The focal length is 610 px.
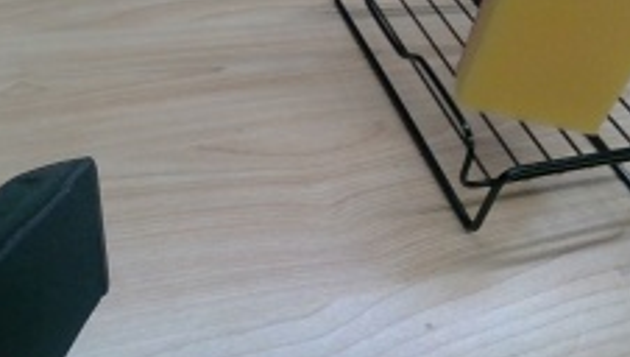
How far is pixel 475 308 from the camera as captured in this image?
0.261 meters

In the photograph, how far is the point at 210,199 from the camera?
0.906 feet

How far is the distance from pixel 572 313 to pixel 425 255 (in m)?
0.068

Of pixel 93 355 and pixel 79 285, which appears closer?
pixel 79 285

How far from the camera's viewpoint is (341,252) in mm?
269

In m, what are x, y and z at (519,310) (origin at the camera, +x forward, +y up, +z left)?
(0.263, -0.057, -0.088)

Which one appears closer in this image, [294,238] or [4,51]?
[294,238]

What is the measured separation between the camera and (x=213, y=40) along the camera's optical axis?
35.1cm

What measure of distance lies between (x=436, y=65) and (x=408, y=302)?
6.71 inches

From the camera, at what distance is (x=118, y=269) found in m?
0.246

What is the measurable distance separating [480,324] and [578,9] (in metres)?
0.137

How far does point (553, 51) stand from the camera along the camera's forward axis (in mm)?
263

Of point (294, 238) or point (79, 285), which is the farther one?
point (294, 238)

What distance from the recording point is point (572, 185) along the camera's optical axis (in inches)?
12.57

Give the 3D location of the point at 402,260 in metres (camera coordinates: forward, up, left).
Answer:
(0.271, -0.036, -0.039)

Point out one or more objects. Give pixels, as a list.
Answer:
- rack [500,174]

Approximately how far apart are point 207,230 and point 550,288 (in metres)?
0.155

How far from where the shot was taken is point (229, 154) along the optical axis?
29.6 centimetres
